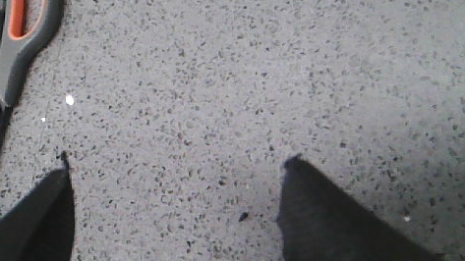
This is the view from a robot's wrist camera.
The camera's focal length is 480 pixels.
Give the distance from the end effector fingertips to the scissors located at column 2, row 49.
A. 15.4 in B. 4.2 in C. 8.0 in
C.
